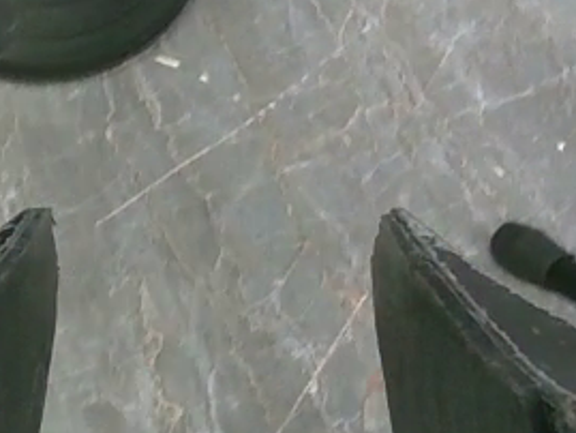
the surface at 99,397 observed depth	29.3 cm
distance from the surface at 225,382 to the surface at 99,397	4.1 cm
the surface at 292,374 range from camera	31.2 cm
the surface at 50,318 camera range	13.9 cm
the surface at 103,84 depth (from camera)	29.3 cm
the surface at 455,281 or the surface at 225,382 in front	the surface at 455,281
